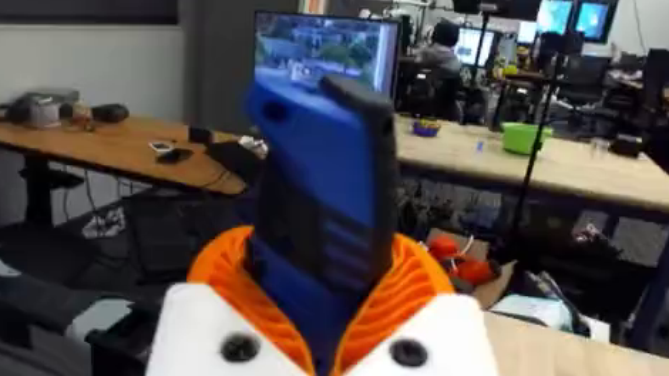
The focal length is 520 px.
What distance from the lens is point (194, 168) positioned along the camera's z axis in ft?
5.10

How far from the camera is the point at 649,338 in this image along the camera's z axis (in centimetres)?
220.7

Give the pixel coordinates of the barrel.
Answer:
(322, 225)

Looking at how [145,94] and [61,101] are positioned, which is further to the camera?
[145,94]

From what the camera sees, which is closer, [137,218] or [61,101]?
[137,218]

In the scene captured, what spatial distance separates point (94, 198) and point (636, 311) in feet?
8.31

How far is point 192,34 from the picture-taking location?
9.956ft

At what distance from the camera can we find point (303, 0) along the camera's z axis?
2880 millimetres

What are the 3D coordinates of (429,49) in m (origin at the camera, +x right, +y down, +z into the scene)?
(0.697, -1.030, 3.940)

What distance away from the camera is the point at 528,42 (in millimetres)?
5336

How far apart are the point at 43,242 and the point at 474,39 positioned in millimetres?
4237

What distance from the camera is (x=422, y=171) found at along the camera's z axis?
83.52 inches

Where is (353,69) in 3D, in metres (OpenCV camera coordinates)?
(0.052, -0.332, 1.471)

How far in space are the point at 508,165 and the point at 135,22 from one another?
74.41 inches

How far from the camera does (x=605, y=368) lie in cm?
77.3

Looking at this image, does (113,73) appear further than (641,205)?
Yes

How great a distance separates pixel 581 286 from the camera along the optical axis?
2.26 metres

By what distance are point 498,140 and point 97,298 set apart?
2.45 m
